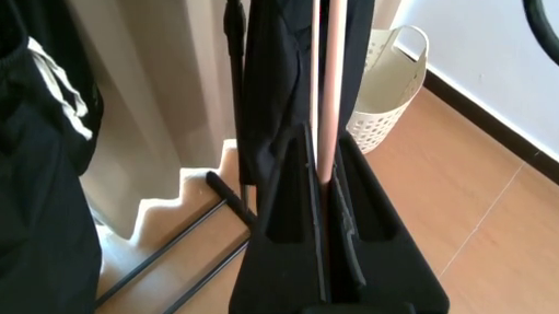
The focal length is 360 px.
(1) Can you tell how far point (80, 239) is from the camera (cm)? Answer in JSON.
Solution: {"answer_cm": 51.6}
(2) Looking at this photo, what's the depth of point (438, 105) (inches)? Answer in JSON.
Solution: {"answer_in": 62.2}
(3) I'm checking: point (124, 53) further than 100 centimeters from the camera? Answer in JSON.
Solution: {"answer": false}
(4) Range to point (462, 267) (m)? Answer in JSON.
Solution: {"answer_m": 1.225}
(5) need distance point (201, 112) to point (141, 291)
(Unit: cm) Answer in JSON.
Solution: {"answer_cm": 58.0}
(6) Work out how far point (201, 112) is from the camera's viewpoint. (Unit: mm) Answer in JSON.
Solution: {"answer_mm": 1010}
